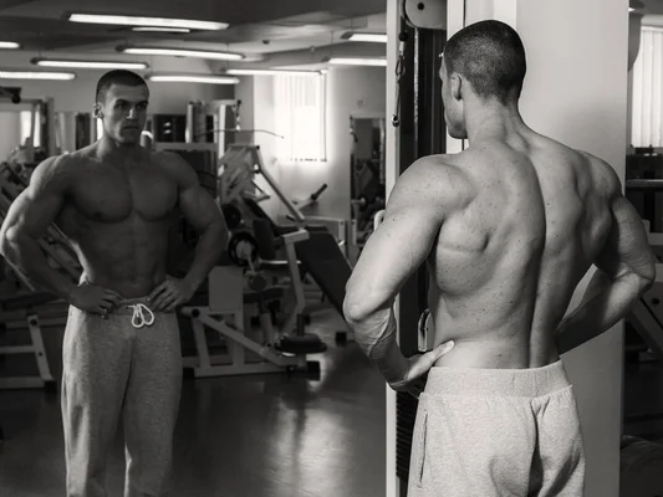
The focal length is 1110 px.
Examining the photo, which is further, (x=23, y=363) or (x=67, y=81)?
(x=67, y=81)

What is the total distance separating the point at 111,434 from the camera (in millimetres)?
3150

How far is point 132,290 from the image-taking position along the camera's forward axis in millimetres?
3252

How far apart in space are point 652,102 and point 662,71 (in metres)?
0.33

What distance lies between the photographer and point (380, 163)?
1168 cm

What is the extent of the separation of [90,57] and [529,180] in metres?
12.5

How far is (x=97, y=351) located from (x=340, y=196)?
10120mm

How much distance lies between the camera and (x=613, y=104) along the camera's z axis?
2.70 metres

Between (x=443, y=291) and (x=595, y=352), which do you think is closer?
(x=443, y=291)

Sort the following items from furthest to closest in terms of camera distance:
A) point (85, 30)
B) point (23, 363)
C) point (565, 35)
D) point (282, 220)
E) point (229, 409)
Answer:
point (282, 220) → point (85, 30) → point (23, 363) → point (229, 409) → point (565, 35)

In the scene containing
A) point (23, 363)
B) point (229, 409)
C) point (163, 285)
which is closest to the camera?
point (163, 285)

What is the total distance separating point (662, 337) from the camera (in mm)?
5277

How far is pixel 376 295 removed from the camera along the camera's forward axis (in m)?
1.82

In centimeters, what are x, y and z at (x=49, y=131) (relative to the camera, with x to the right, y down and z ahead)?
(-308, -128, 1209)

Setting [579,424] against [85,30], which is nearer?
[579,424]

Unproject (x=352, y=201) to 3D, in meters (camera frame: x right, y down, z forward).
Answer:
(0.21, -0.47, 11.18)

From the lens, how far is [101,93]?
3212mm

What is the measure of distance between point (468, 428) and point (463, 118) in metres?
0.54

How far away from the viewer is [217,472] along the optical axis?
4.59m

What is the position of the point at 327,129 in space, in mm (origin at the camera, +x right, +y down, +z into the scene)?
(-45, -1436, 13398)

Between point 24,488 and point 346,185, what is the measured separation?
29.7 feet

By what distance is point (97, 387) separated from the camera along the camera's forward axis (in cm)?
312

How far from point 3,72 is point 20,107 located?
0.81 metres
